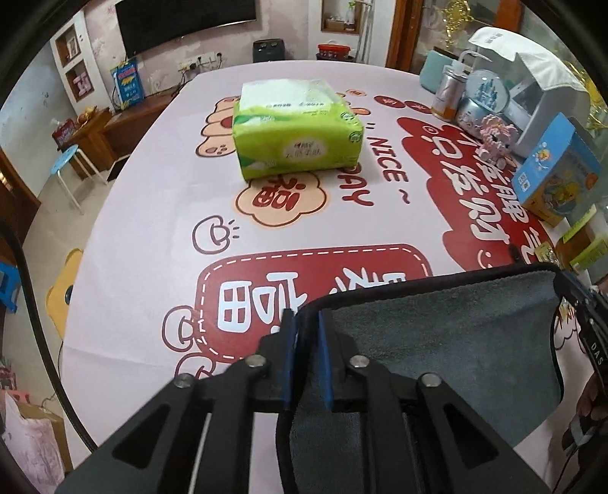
As for the grey towel at (448, 334) and the green tissue pack at (296, 129), the farther away is the green tissue pack.
In camera coordinates, point (241, 319) has a depth of 18cm.
Point (165, 264) appears at a camera distance of 20cm.
Along the camera's viewing axis, point (269, 81) is 22cm out.
Measured from the camera, point (222, 209) is 23cm away.
In the real scene, the grey towel at (448, 334) and the green tissue pack at (296, 129) are separated by 23cm, point to point.
